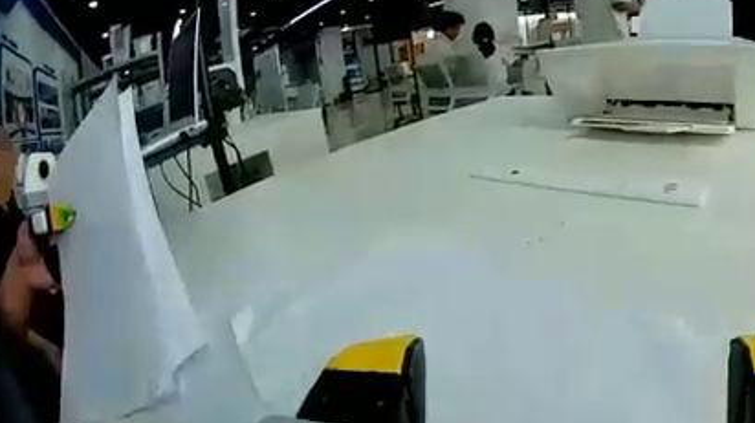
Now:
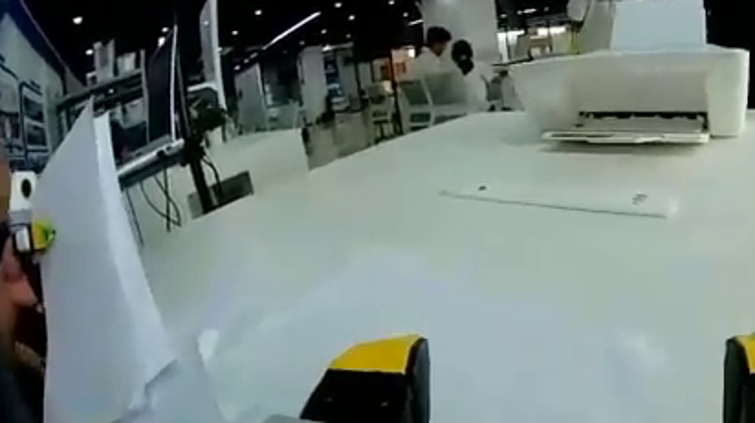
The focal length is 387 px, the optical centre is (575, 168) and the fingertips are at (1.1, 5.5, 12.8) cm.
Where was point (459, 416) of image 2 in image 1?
[472, 404]
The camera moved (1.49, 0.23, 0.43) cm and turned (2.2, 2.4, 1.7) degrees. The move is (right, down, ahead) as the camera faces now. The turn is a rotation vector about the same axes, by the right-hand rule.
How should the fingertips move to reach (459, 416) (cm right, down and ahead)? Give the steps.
Same point in image 1: (472, 404)
Lens distortion: too large to triangulate
Estimated depth ≈ 15.0 cm
Right of the camera ≈ -5.6 cm
Down from the camera ≈ 11.8 cm
From the fingertips = (right, down, depth) − fingertips = (-5.6, 11.8, 15.0) − (1.1, 5.5, 12.8) = (-6.7, 6.3, 2.2) cm
Is that point where the fingertips would close? no
